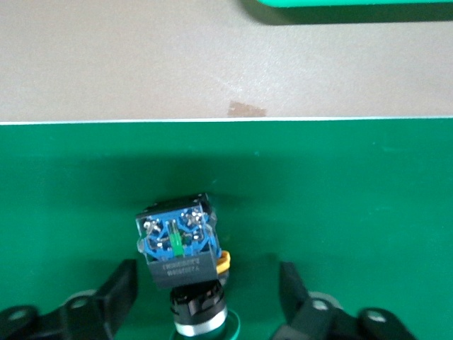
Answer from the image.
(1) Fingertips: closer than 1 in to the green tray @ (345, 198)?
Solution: No.
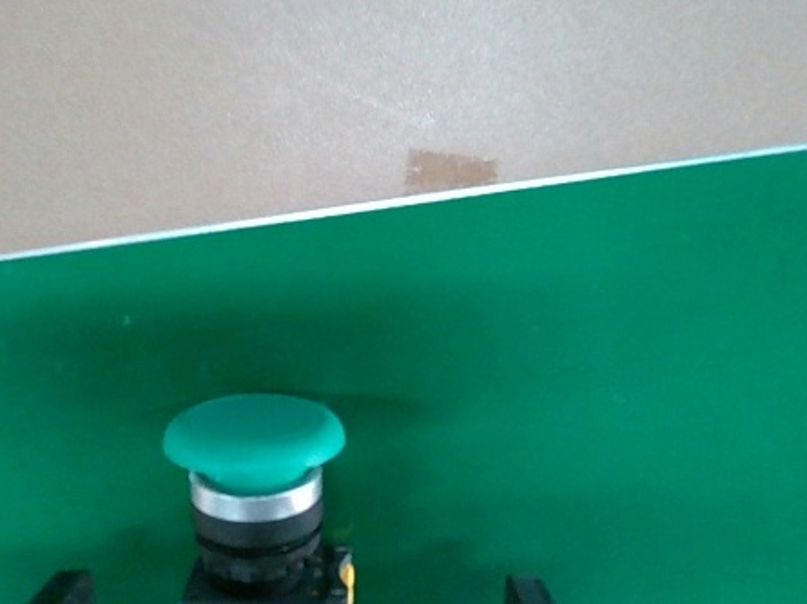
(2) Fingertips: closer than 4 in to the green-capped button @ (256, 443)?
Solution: Yes.
